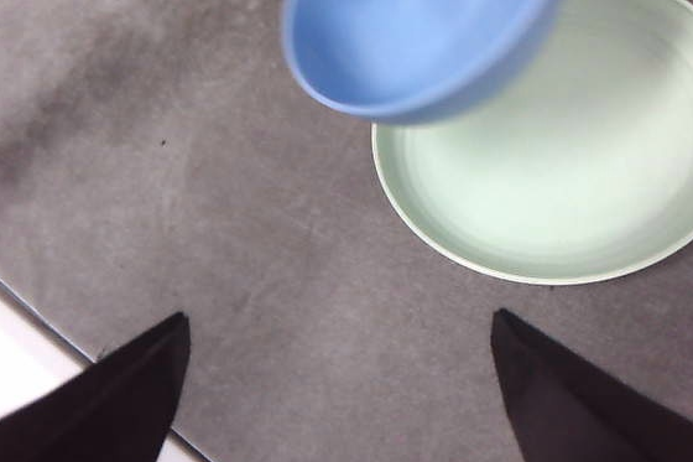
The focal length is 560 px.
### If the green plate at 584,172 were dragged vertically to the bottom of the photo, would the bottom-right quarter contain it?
Yes

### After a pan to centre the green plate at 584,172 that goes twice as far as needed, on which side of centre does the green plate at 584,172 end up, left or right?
Left

